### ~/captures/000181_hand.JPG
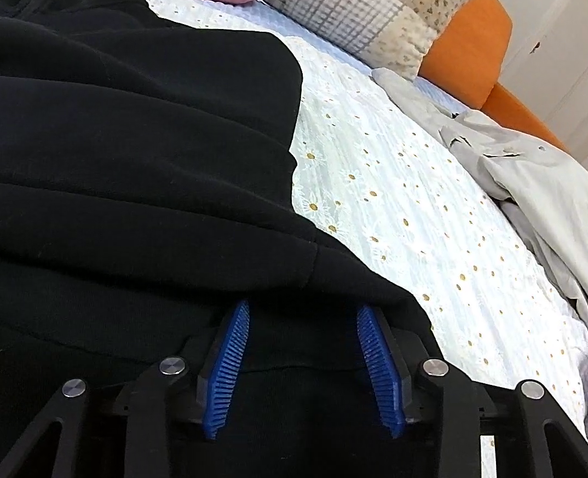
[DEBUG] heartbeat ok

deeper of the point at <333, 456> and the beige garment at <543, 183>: The beige garment at <543, 183>
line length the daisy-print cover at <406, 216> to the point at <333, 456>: 16 cm
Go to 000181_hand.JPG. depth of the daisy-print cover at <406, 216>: 22 cm
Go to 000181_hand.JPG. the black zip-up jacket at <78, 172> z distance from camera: 10 cm
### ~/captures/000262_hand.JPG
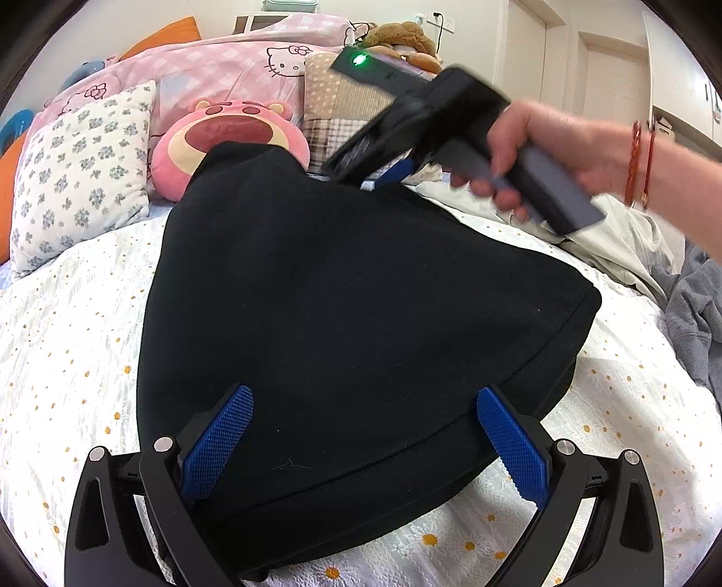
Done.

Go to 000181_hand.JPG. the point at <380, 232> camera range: 20 cm
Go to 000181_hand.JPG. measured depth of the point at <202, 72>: 17 cm
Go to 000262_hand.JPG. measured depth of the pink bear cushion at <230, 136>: 40 cm
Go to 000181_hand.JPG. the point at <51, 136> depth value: 10 cm
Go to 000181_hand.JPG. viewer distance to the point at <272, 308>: 12 cm
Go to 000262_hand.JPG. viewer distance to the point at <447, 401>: 10 cm
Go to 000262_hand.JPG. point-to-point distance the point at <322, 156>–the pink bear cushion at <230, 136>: 25 cm
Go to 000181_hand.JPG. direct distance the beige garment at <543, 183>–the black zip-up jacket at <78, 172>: 43 cm
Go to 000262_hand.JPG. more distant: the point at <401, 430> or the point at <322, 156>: The point at <322, 156>
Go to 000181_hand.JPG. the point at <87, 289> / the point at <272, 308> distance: 7 cm
